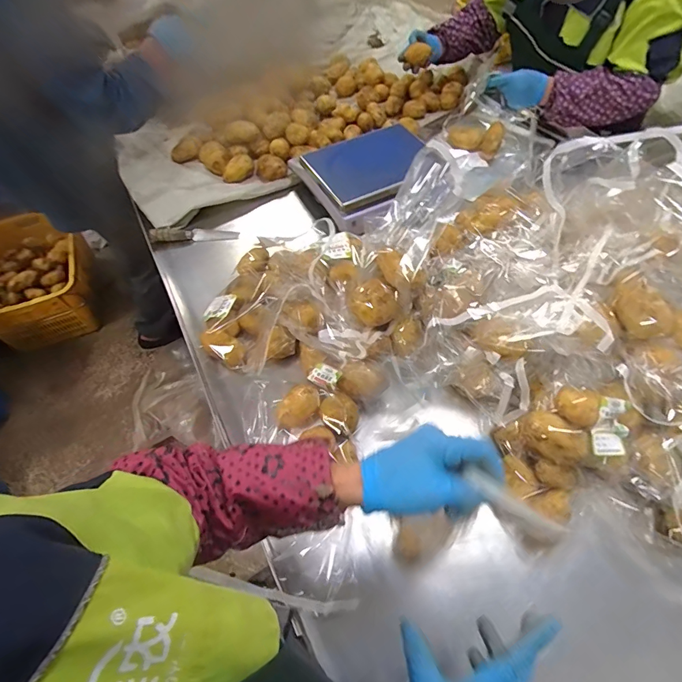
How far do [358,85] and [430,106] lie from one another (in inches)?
9.20

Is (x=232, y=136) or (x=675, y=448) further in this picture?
(x=232, y=136)

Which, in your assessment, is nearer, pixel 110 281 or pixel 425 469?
pixel 425 469

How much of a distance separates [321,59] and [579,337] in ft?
4.02

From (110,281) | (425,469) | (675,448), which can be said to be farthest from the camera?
(110,281)

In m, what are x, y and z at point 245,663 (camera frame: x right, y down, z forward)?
(-0.051, 0.173, 0.220)

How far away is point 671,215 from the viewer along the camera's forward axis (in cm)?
54.4

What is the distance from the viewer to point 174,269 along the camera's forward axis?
0.94 meters

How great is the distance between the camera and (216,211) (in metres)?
0.98

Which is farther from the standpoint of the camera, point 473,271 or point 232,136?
point 232,136

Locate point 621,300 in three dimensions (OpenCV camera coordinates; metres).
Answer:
(0.383, -0.055, 0.561)

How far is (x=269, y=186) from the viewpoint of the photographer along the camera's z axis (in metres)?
1.01

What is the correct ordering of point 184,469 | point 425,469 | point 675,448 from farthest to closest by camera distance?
point 675,448, point 184,469, point 425,469

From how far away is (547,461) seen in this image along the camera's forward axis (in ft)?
1.86

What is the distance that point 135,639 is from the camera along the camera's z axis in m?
0.18

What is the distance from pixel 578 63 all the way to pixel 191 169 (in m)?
0.96

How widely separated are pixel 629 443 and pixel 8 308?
1.91 m

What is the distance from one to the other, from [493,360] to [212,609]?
50.5 cm

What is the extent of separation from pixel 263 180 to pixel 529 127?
0.71 m

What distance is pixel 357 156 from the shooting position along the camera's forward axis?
1.01 metres

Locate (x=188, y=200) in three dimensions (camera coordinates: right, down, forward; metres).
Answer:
(-0.354, -0.327, 0.954)

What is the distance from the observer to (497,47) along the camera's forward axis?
1.20m

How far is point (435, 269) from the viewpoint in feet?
2.17
